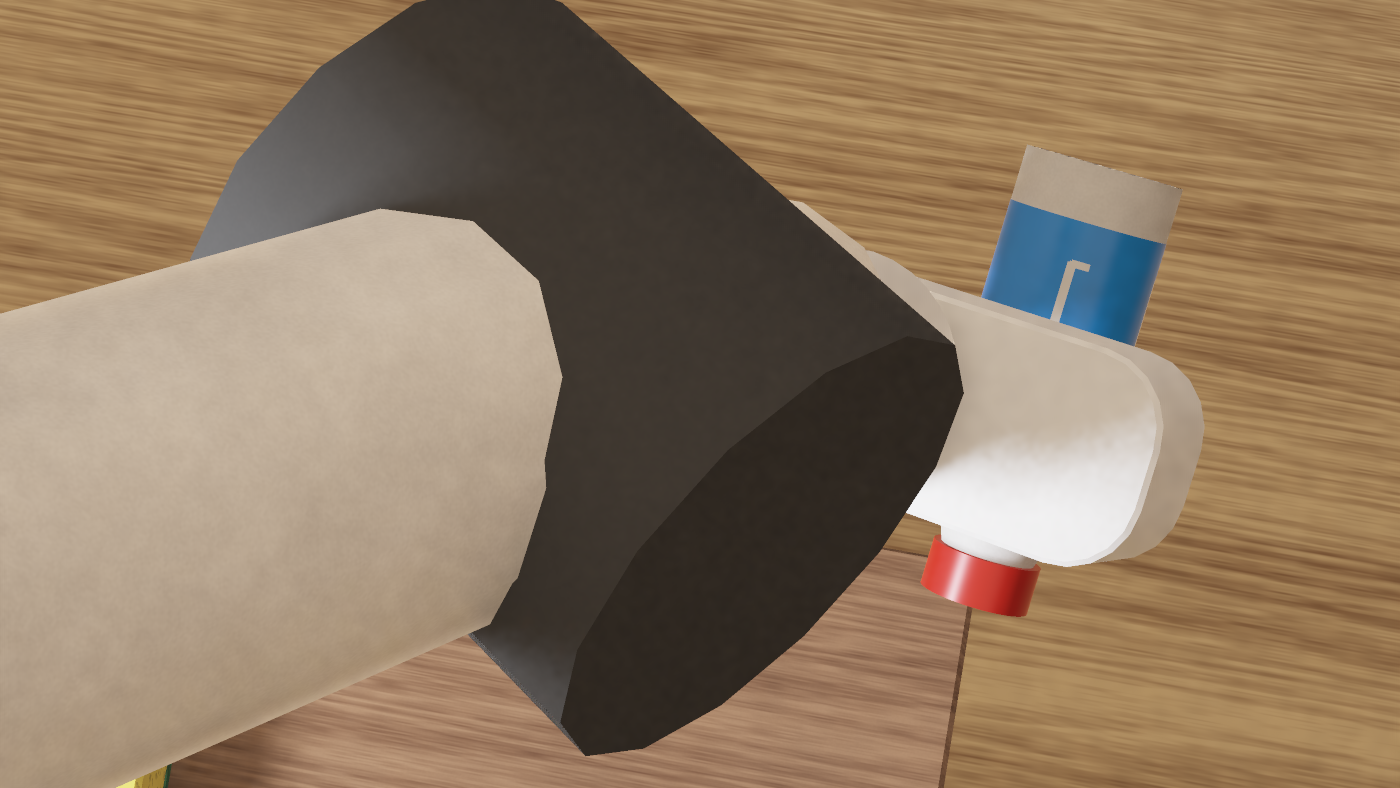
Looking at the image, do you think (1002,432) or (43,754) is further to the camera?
(1002,432)

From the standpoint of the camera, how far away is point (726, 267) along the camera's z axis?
45.0 cm

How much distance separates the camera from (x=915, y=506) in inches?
23.46

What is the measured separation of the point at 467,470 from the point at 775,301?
60mm

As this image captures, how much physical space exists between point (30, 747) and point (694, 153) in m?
0.16

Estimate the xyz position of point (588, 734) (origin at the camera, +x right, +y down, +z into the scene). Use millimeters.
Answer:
(-20, 60, 471)

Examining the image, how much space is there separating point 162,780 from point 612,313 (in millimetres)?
516

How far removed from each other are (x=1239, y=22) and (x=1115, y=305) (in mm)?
1500

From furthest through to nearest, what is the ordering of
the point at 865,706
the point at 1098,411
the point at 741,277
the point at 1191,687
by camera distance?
the point at 1191,687 → the point at 865,706 → the point at 1098,411 → the point at 741,277

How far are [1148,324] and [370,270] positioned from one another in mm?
1595

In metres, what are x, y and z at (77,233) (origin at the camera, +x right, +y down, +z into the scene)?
(-0.468, -0.121, 2.014)

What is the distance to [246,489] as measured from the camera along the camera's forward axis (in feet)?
1.30

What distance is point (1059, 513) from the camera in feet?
1.91

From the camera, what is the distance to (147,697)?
38.9 centimetres

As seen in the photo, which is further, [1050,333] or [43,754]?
[1050,333]

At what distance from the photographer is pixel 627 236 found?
17.80 inches

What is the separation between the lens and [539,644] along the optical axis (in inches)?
17.70

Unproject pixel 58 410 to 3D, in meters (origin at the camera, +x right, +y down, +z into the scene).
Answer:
(-0.092, 0.002, 0.384)

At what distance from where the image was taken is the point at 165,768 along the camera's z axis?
2.996ft

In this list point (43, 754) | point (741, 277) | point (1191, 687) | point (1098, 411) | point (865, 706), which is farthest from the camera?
point (1191, 687)

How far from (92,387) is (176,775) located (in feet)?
1.82

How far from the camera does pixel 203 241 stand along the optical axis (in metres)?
0.48

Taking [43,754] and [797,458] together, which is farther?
[797,458]
